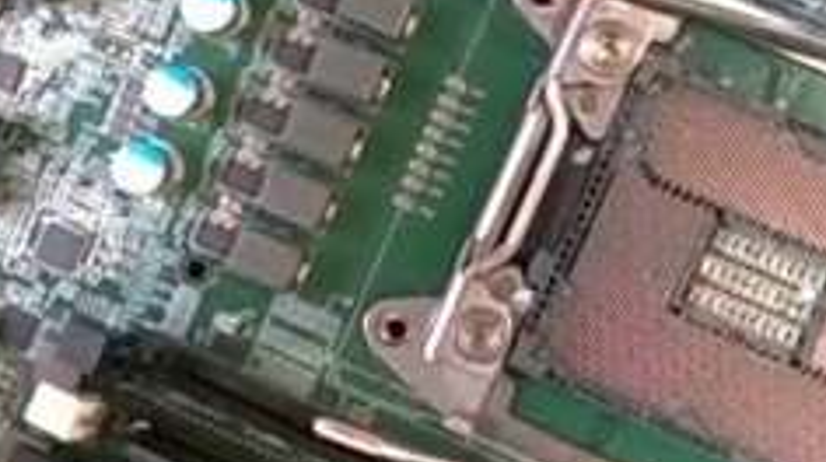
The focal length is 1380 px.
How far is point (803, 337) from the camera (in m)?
0.205
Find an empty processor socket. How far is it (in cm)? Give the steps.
Position in the image: (757, 285)
Opposite edges: (695, 438), (823, 135)
Size in pixels = √((823 − 695)² + (438 − 135)²) = 329 px
Real size ≈ 4.8 cm
Depth = focal length × real size ÷ size in pixels = 1380 × 4.8 ÷ 329 = 20.1 cm
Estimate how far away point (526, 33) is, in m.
0.209
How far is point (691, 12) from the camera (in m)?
0.203
